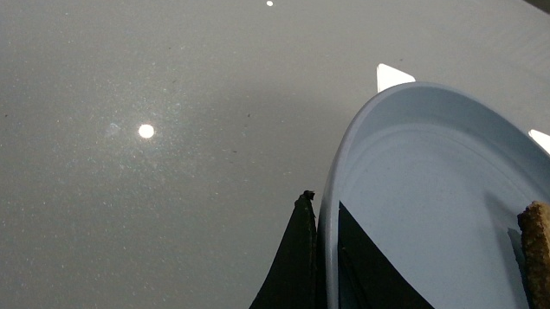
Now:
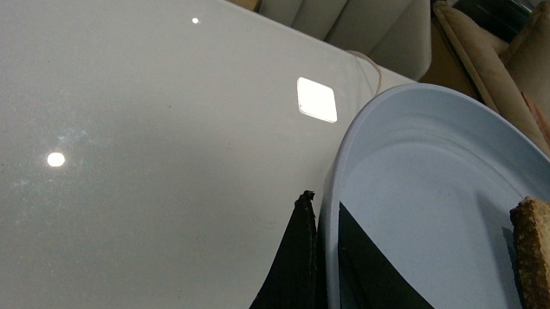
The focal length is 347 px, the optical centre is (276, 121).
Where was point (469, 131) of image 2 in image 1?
moved
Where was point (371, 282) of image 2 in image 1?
on the gripper
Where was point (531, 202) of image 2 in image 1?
moved
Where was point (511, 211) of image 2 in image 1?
moved
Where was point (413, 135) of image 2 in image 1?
moved
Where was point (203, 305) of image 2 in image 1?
out of view
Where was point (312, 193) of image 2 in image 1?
on the gripper
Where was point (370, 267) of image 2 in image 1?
on the gripper
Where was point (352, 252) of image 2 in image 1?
on the gripper
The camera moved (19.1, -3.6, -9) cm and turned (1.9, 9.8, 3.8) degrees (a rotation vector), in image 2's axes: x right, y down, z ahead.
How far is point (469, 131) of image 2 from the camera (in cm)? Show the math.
Match in image 1: it moved, so can't triangulate
Depth ≈ 17.1 cm
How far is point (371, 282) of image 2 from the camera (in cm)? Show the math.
Match in image 1: it moves with the camera, so can't triangulate
Depth ≈ 6.7 cm
